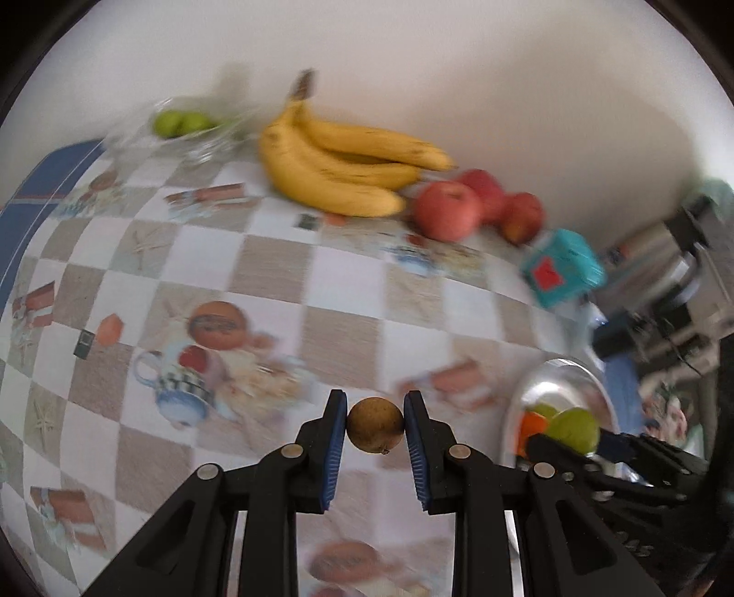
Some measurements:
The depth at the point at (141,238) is 8 inches.
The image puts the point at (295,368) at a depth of 8 inches.
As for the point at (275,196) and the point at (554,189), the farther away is the point at (554,189).
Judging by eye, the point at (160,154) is 10 inches from the camera.
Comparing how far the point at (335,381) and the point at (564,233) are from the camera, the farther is the point at (564,233).
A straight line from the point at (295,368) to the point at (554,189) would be 19 inches long.
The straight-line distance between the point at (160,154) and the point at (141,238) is 7 inches.
